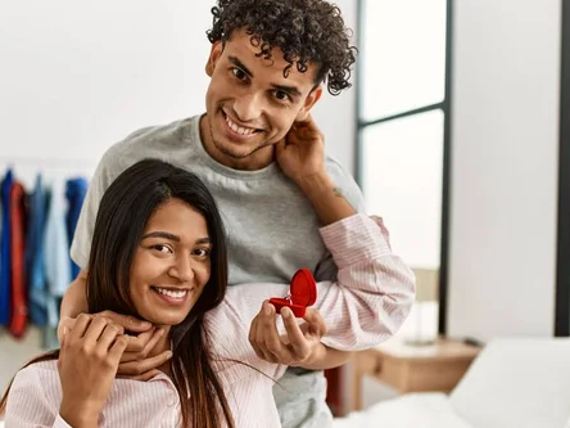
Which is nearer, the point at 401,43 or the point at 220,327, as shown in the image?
the point at 220,327

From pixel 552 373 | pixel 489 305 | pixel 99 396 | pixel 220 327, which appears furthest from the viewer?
pixel 489 305

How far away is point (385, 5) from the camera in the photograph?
4.01 metres

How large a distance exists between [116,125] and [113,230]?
2750mm

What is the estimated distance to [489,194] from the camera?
2849 millimetres

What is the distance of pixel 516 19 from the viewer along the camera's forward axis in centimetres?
273

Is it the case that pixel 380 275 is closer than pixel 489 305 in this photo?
Yes

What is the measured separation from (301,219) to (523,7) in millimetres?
2090

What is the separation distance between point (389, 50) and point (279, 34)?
322 cm

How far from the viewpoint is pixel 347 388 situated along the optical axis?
3908mm

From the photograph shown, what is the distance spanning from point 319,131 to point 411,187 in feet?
8.58

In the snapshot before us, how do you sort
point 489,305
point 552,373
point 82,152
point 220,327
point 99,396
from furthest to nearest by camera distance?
point 82,152, point 489,305, point 552,373, point 220,327, point 99,396

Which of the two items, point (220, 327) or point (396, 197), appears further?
point (396, 197)

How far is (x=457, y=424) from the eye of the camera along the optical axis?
86.2 inches

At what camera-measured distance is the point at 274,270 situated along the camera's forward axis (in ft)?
3.64

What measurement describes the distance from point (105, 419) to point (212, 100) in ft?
1.76

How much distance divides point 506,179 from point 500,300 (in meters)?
0.54

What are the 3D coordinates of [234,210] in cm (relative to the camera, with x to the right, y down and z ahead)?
(-9, -1, 109)

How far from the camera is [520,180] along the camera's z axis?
2.67m

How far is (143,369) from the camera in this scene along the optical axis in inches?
36.6

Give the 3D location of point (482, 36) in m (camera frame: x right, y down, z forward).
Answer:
(0.94, -0.84, 2.95)

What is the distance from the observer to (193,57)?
3719mm

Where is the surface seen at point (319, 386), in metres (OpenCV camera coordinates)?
(0.07, 0.34, 1.18)
